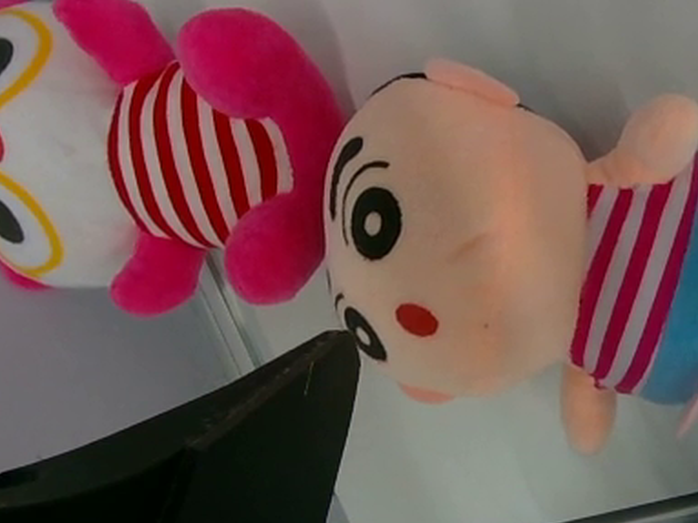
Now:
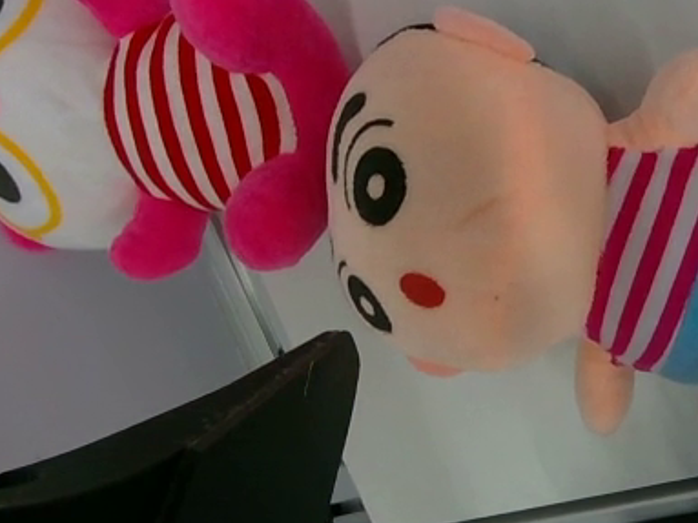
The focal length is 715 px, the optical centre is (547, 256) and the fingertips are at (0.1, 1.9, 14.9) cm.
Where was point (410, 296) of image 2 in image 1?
[405, 325]
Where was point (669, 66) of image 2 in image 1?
[642, 110]
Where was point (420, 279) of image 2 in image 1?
[414, 310]
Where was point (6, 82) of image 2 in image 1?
[14, 129]
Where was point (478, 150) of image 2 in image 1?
[468, 189]
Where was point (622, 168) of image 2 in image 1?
[601, 204]
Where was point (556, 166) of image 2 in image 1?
[540, 203]
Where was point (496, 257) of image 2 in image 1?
[485, 288]
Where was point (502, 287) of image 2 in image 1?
[491, 315]
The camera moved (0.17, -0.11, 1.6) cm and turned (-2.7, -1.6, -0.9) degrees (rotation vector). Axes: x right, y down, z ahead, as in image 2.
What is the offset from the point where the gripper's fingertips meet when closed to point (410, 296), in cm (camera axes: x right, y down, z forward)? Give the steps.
In image 1: (405, 325)
Lens distortion: small
Corrected for the turn = (405, 325) rotated by (2.7, 1.6, 0.9) degrees = (425, 289)
Disparity in x = 425 - 410 = 15 px
Pixels from centre = 425 - 547 = -122 px
Depth = (focal length * move right - pixels from centre * move ahead) / disparity = (715 * 0.17 - (-122) * 1.6) / 15 = (121.55 - (-195.2)) / 15 = 316.75 / 15 = 21.1 cm
Right of the camera = (x - centre x) * depth / focal length = (410 - 547) * 21.1 / 715 = -4.0 cm
Down from the camera = (y - centre y) * depth / focal length = (296 - 256) * 21.1 / 715 = 1.2 cm
Offset = (right, down, depth) - fingertips = (-4.0, 1.2, 21.1) - (0.1, 1.9, 14.9) = (-4.1, -0.7, 6.2) cm
Would the fingertips close on that exact spot? no
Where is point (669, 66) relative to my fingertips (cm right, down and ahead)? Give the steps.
In image 1: (642, 110)
Lens distortion: small
Corrected for the turn = (642, 110) rotated by (2.7, 1.6, 0.9) degrees = (666, 76)
Disparity in y = 76 - 66 = 10 px
Pixels from centre = 76 - 256 = -180 px
Depth = (focal length * move down - pixels from centre * move ahead) / disparity = (715 * (-0.11) - (-180) * 1.6) / 10 = (-78.65 - (-288)) / 10 = 209.35 / 10 = 20.9 cm
Right of the camera = (x - centre x) * depth / focal length = (669 - 547) * 20.9 / 715 = 3.6 cm
Down from the camera = (y - centre y) * depth / focal length = (66 - 256) * 20.9 / 715 = -5.6 cm
Offset = (right, down, depth) - fingertips = (3.6, -5.6, 20.9) - (0.1, 1.9, 14.9) = (3.5, -7.5, 6.0) cm
Would the fingertips close on that exact spot? no
